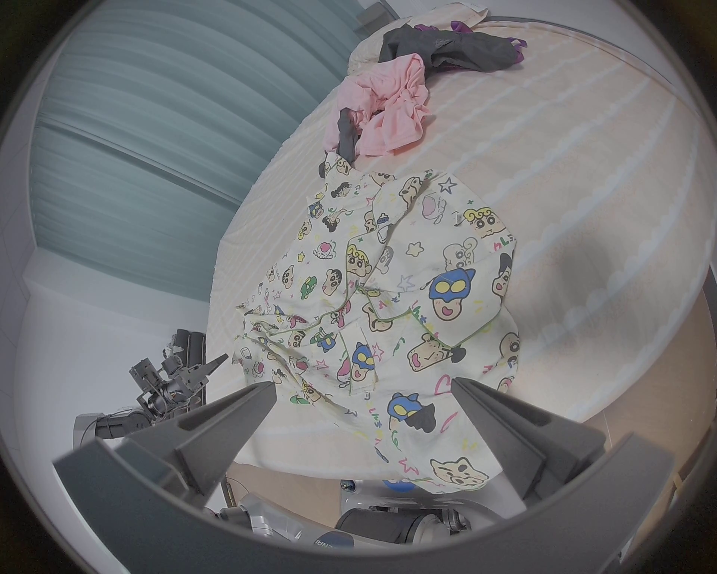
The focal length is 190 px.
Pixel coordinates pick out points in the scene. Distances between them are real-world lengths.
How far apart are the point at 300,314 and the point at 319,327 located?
6.8cm

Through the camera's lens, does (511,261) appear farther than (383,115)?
No

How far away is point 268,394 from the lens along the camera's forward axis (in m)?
0.08

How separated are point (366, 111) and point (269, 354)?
0.54 m

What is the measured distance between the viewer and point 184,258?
157.3 centimetres

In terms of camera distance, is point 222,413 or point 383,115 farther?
point 383,115

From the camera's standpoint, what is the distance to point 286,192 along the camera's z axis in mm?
601

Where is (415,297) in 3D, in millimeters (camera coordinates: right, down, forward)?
(62, 12, 203)

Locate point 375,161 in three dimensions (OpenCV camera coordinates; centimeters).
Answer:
(3.5, -24.4, 33.7)

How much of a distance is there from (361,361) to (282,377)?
0.18 m

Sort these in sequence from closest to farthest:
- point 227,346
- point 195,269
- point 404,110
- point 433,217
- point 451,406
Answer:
point 451,406, point 433,217, point 404,110, point 227,346, point 195,269

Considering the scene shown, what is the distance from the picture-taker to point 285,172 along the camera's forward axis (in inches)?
27.81

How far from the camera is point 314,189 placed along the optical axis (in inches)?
18.07

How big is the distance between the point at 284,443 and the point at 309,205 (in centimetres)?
50.5

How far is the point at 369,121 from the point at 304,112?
3.970 ft

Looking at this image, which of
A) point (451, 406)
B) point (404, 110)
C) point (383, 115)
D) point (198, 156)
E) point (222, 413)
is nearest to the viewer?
point (222, 413)

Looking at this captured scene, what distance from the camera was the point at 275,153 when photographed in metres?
1.21

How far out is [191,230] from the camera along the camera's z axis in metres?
1.39

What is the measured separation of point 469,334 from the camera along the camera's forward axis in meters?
0.16

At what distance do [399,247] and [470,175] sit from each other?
0.452 feet

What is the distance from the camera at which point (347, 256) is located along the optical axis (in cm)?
27.9

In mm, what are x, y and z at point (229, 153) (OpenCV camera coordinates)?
(-945, -981, 1073)

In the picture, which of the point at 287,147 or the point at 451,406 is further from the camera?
the point at 287,147
